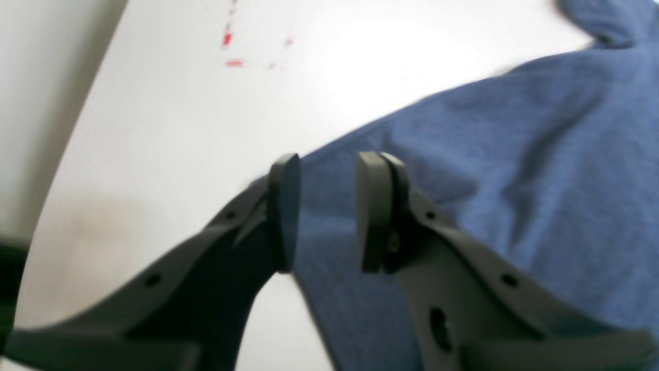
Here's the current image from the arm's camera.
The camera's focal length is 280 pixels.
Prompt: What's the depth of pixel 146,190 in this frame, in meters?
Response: The depth is 0.28 m.

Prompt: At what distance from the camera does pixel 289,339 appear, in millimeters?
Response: Estimated at 226 mm.

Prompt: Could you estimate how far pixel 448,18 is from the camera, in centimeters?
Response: Around 32 cm.

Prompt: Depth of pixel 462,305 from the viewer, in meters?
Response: Roughly 0.07 m.

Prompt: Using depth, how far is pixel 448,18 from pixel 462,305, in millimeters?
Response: It comes to 346 mm.

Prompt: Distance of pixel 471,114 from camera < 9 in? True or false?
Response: false

